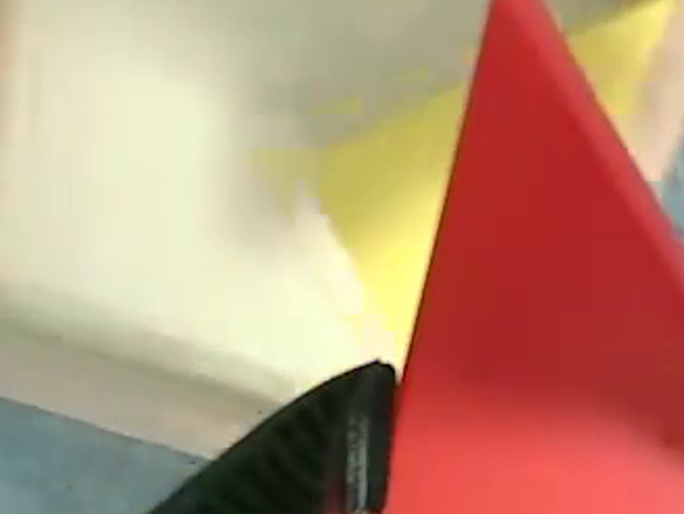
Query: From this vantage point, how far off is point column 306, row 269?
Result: About 17.6 cm from the camera.
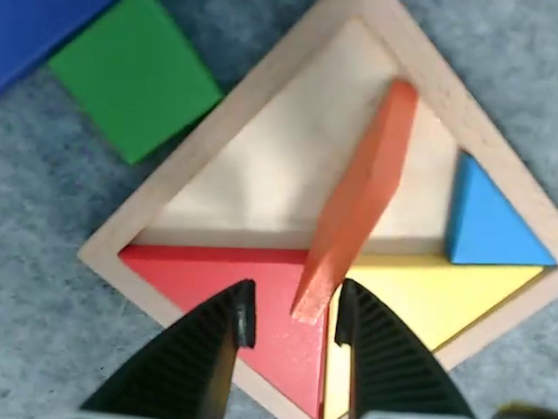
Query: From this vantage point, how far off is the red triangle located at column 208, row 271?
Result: About 13.7 cm from the camera.
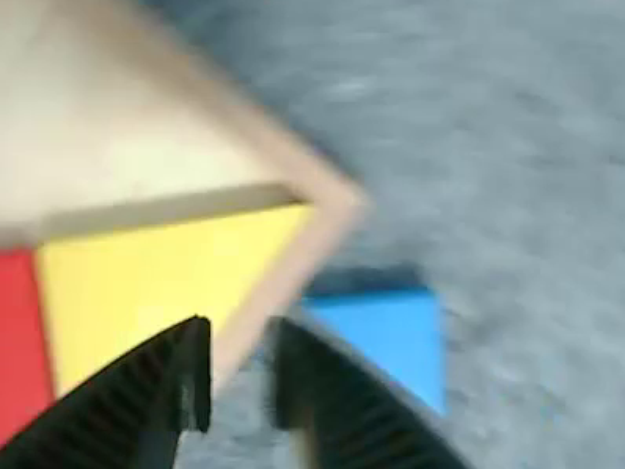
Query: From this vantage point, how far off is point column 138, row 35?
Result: About 17.0 cm from the camera.
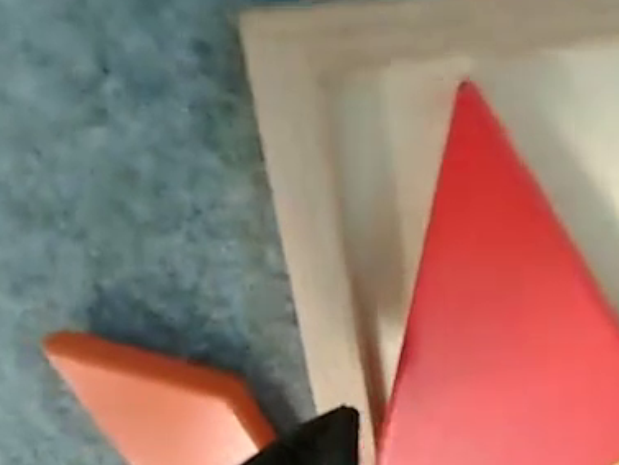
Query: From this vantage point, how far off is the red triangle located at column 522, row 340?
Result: About 10.8 cm from the camera.
